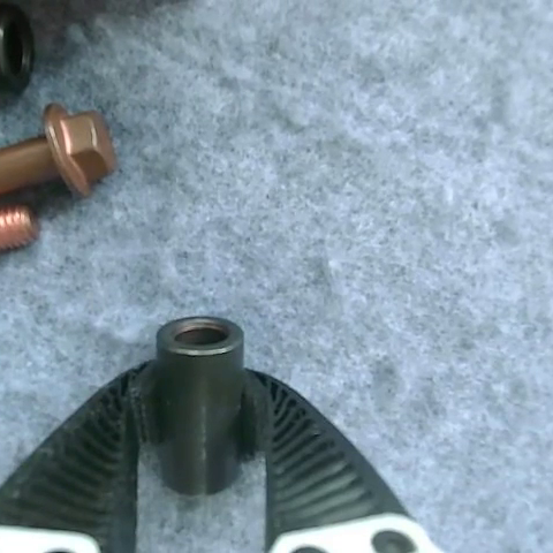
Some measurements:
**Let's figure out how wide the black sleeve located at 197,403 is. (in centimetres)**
2.1 cm

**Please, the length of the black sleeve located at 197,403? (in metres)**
0.037 m

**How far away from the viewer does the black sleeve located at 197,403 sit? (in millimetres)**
105 mm

